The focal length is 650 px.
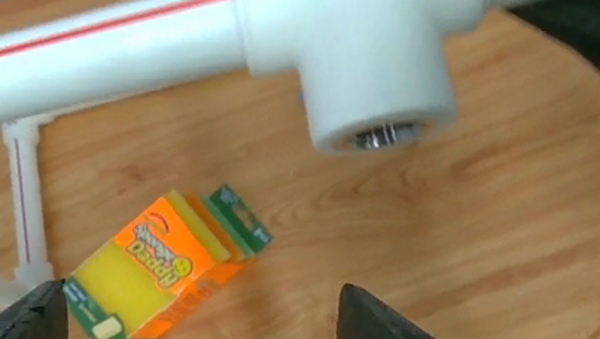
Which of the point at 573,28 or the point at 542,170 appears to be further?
the point at 542,170

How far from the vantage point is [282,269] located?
0.546 metres

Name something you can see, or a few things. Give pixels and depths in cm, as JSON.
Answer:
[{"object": "empty tee socket", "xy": [362, 24], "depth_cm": 16.7}, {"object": "rail", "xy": [87, 24], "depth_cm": 17.5}]

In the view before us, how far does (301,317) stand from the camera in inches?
20.99

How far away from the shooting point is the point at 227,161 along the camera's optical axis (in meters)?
0.579

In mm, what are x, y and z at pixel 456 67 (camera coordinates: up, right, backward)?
(87, 131, -587)

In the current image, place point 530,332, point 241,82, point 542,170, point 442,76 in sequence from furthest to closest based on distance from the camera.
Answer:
point 241,82
point 542,170
point 530,332
point 442,76

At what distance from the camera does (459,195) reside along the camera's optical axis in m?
0.553

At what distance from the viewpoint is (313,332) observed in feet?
1.734

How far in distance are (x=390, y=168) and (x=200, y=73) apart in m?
0.397

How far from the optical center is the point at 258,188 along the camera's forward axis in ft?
1.869

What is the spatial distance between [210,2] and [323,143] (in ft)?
0.158

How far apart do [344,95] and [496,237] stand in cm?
41.0

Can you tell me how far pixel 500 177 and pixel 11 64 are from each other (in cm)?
45.3

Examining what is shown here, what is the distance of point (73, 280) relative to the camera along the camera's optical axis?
0.488 meters

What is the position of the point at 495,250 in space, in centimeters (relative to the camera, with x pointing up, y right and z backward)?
(-6.6, 15.3, -53.8)

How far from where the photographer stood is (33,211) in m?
0.558
